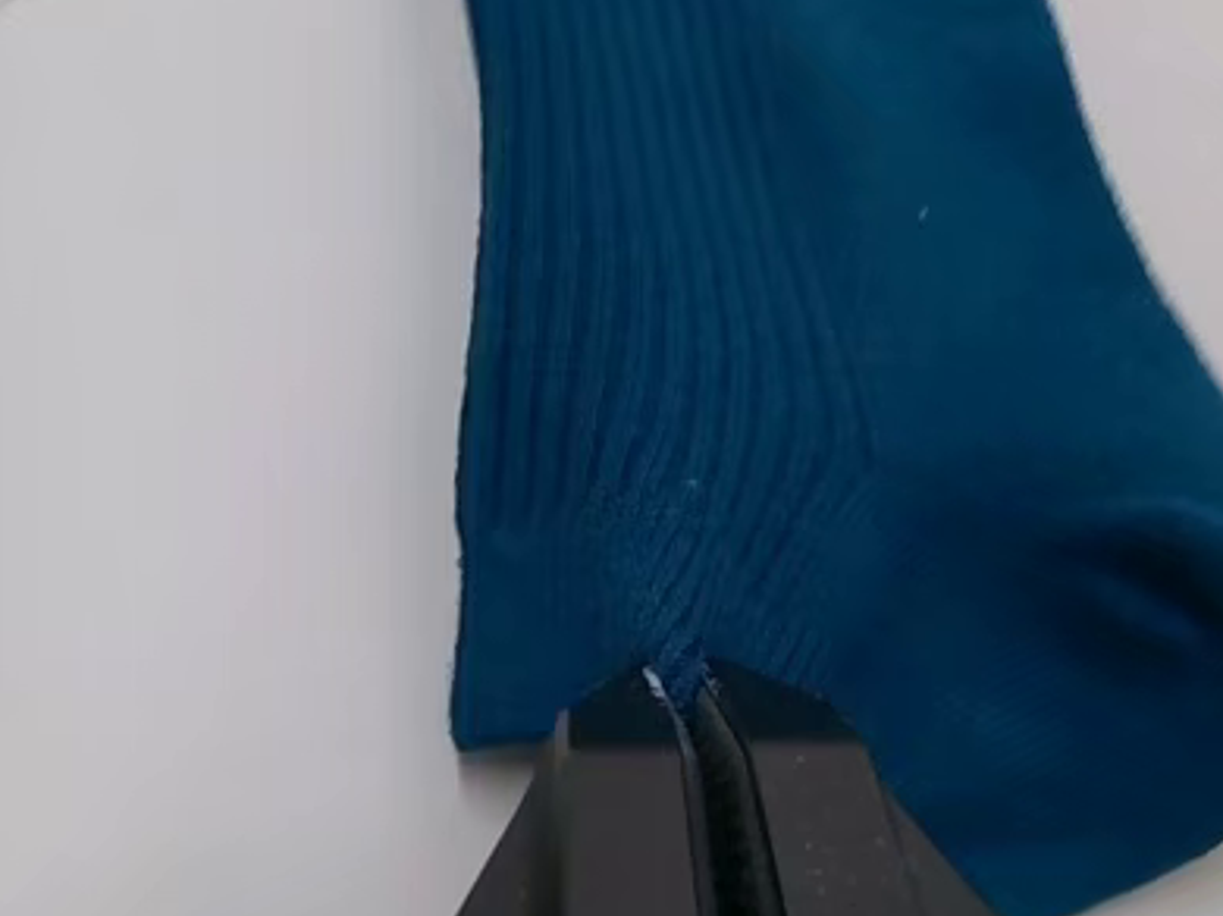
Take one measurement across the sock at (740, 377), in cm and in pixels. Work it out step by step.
Real size: about 7.5 cm
Edge pixels: (469, 379), (1206, 374)
Size in the image = sqrt((1206 - 469)^2 + (379 - 374)^2) = 737 px
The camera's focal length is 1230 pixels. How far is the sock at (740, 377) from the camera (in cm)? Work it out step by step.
Distance = focal length * real size / size in the image = 1230 * 7.5 / 737 = 12.5 cm
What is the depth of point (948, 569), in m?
0.11
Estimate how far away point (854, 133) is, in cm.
13.2
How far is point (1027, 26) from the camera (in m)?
0.15
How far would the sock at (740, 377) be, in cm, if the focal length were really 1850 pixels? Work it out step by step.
Distance = focal length * real size / size in the image = 1850 * 7.5 / 737 = 18.8 cm
